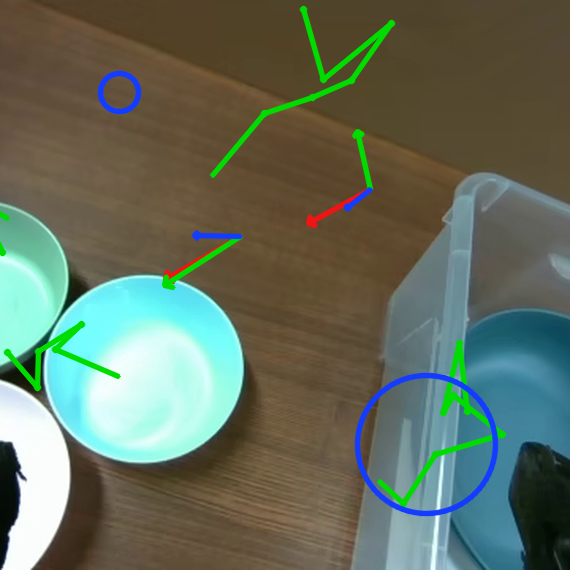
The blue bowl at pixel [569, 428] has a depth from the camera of 39.3 cm.
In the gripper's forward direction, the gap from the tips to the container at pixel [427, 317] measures 21.3 cm.
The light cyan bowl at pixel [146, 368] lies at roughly 36.1 cm from the camera.
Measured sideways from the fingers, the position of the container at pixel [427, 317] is 10.0 cm right.
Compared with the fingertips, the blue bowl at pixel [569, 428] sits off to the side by 23.1 cm right.
